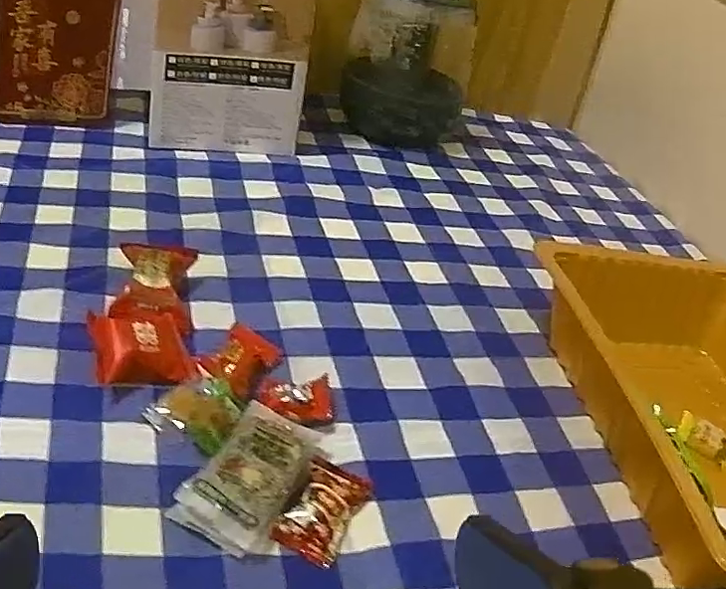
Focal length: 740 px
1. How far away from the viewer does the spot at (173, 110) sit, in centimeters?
approx. 61.6 cm
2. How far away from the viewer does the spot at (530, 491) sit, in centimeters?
approx. 39.8 cm
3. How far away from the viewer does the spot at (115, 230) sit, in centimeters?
approx. 51.2 cm
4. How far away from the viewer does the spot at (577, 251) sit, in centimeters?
approx. 50.6 cm
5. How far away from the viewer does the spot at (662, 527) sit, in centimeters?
approx. 37.3 cm
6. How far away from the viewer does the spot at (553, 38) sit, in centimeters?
approx. 84.2 cm
